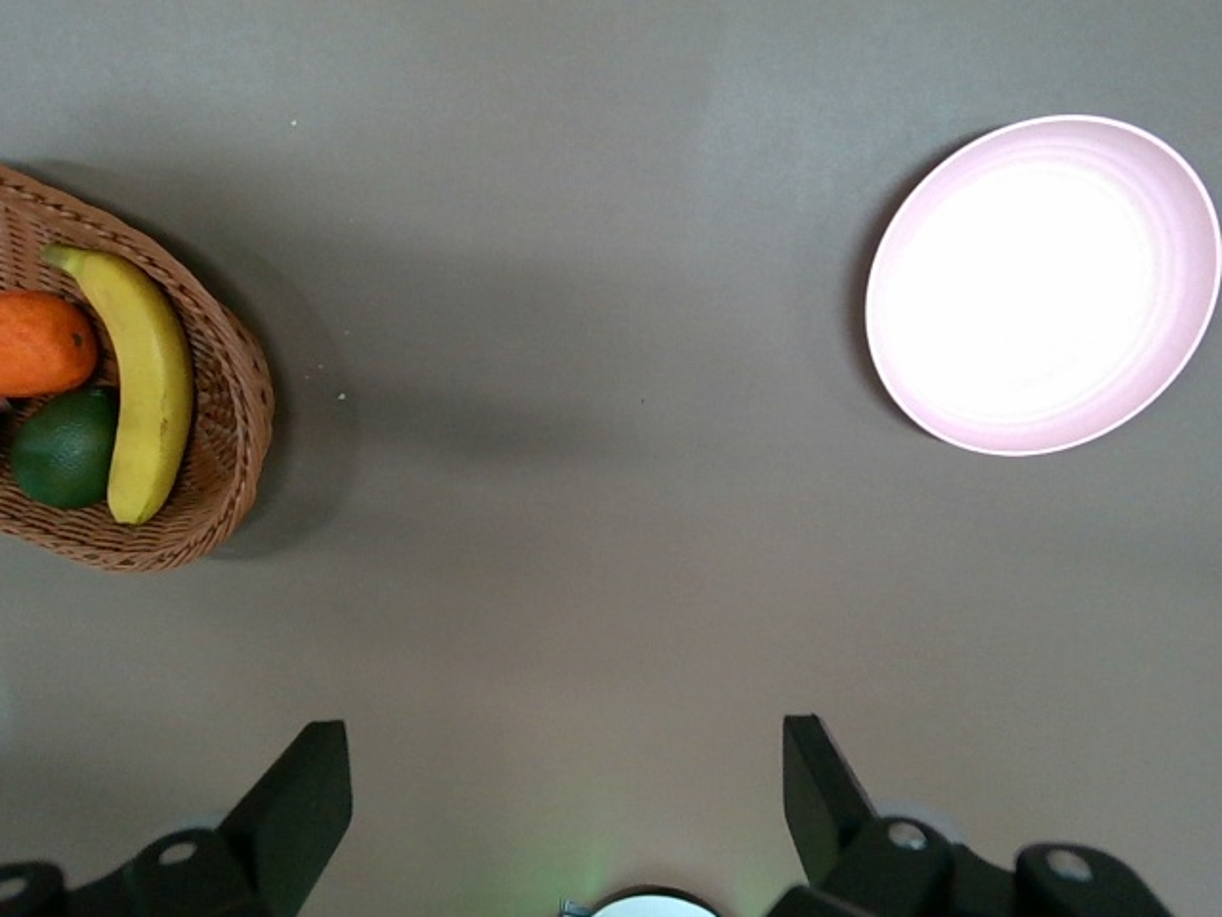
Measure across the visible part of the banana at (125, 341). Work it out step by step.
Actual size ≈ 16.6 cm
Opposite edges: (102, 253), (166, 497)
Size in pixels = √((166 − 102)² + (497 − 253)²) = 252 px
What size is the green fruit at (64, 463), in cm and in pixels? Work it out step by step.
Actual size ≈ 7.6 cm
Opposite edges: (64, 394), (64, 507)
Size in pixels = 507 − 394 = 113 px
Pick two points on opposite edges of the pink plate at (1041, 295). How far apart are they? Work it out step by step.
Actual size ≈ 19.4 cm
Opposite edges: (932, 173), (1155, 396)
Size in pixels = √((1155 − 932)² + (396 − 173)²) = 315 px
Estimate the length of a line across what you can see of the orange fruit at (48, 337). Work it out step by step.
Actual size ≈ 6.3 cm
Opposite edges: (48, 295), (48, 392)
Size in pixels = 392 − 295 = 97 px
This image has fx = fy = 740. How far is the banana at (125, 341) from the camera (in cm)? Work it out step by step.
Depth = focal length × actual size / size in pixels = 740 × 16.6 / 252 = 48.7 cm
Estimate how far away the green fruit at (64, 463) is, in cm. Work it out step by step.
Depth = focal length × actual size / size in pixels = 740 × 7.6 / 113 = 49.8 cm
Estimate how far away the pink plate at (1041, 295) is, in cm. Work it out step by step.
Depth = focal length × actual size / size in pixels = 740 × 19.4 / 315 = 45.6 cm
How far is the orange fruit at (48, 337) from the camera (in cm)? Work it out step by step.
Depth = focal length × actual size / size in pixels = 740 × 6.3 / 97 = 48.1 cm
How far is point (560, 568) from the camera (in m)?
0.551
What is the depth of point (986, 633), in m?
0.532
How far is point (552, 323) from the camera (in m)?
0.493
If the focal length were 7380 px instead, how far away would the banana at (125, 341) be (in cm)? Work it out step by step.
Depth = focal length × actual size / size in pixels = 7380 × 16.6 / 252 = 486.1 cm
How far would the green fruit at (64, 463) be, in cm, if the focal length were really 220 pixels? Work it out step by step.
Depth = focal length × actual size / size in pixels = 220 × 7.6 / 113 = 14.8 cm
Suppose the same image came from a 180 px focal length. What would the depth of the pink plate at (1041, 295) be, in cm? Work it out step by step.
Depth = focal length × actual size / size in pixels = 180 × 19.4 / 315 = 11.1 cm
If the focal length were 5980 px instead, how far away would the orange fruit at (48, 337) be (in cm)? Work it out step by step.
Depth = focal length × actual size / size in pixels = 5980 × 6.3 / 97 = 388.4 cm
